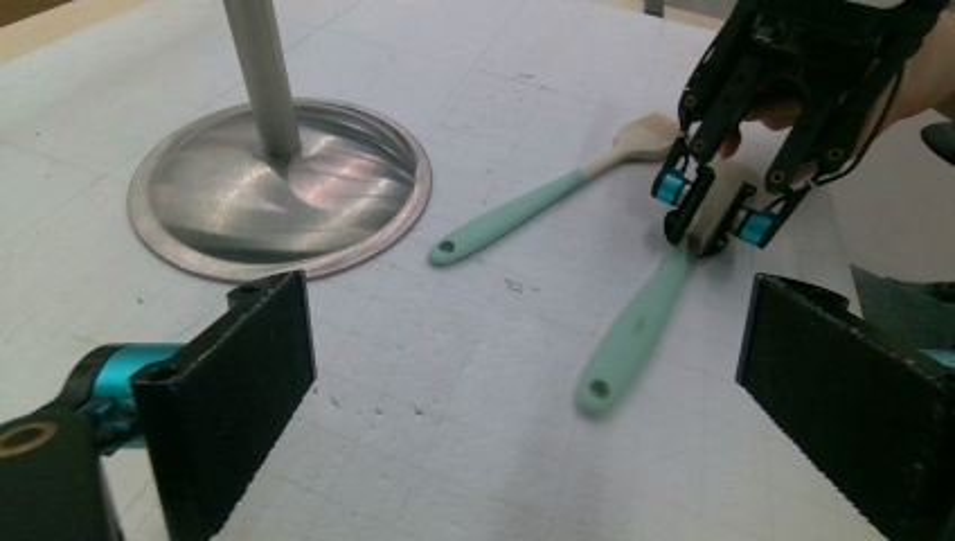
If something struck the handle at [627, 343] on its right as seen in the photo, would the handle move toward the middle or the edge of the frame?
the middle

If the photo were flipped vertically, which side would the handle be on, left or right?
right

